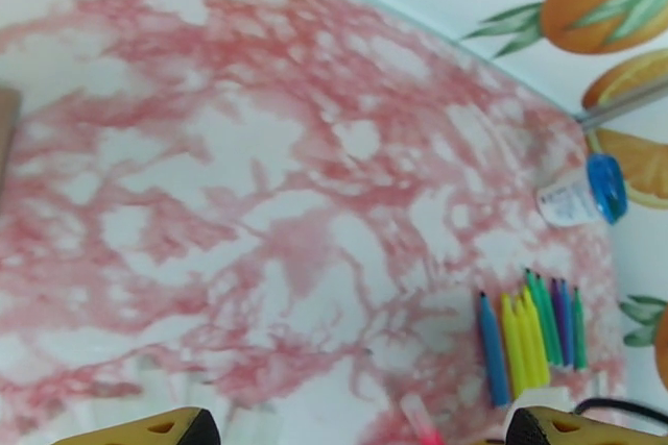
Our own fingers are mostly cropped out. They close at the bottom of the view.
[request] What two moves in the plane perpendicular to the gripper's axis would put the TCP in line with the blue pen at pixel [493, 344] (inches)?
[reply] right: 5 inches / down: 8 inches
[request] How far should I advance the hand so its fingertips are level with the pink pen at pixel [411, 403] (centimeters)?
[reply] 17 centimeters
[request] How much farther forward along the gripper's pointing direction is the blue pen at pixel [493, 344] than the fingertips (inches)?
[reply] 10 inches
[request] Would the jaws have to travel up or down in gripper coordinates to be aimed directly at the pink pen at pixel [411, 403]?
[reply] down
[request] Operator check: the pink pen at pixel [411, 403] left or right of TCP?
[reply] right
